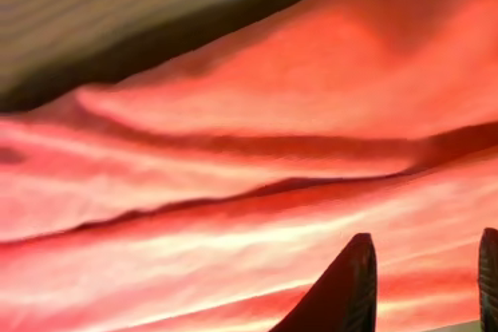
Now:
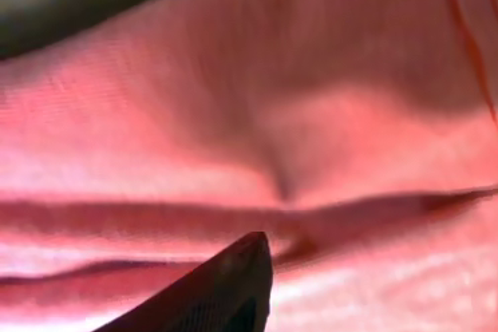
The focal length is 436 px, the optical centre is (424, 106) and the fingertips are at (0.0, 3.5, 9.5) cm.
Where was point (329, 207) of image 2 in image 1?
[439, 135]
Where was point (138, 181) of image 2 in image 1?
[309, 118]
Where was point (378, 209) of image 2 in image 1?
[475, 137]
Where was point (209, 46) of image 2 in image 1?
[375, 12]
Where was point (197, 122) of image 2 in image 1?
[359, 65]
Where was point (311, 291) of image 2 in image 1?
[425, 198]
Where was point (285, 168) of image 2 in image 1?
[415, 100]
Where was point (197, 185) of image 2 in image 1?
[346, 120]
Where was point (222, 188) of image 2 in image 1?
[363, 121]
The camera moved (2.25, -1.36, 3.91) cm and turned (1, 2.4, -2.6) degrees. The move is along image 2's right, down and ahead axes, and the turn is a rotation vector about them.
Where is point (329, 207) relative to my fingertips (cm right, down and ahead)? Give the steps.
In image 1: (439, 135)
Lens distortion: small
Corrected for the turn = (439, 135) rotated by (-1, -2.4, 2.6) degrees = (419, 143)
Disparity in x = 419 - 329 = 90 px
Pixels from centre = 419 - 424 = -5 px
Depth = (focal length * move right - pixels from centre * move ahead) / disparity = (436 * 2.25 - (-5) * 3.91) / 90 = (981 - (-19.55)) / 90 = 1000.55 / 90 = 11.1 cm
Right of the camera = (x - centre x) * depth / focal length = (329 - 424) * 11.1 / 436 = -2.4 cm
Down from the camera = (y - centre y) * depth / focal length = (207 - 106) * 11.1 / 436 = 2.6 cm
From the fingertips = (right, down, depth) - fingertips = (-2.4, 2.6, 11.1) - (0.0, 3.5, 9.5) = (-2.4, -0.9, 1.6) cm
Between the fingers? no
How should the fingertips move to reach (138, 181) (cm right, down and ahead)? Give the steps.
In image 1: (309, 118)
Lens distortion: small
Corrected for the turn = (309, 118) rotated by (-1, -2.4, 2.6) degrees = (289, 120)
Disparity in x = 289 - 138 = 151 px
Pixels from centre = 289 - 424 = -135 px
Depth = (focal length * move right - pixels from centre * move ahead) / disparity = (436 * 2.25 - (-135) * 3.91) / 151 = (981 - (-527.85)) / 151 = 1508.85 / 151 = 10.0 cm
Right of the camera = (x - centre x) * depth / focal length = (138 - 424) * 10.0 / 436 = -6.6 cm
Down from the camera = (y - centre y) * depth / focal length = (181 - 106) * 10.0 / 436 = 1.7 cm
From the fingertips = (right, down, depth) - fingertips = (-6.6, 1.7, 10.0) - (0.0, 3.5, 9.5) = (-6.6, -1.8, 0.5) cm
Between the fingers? no
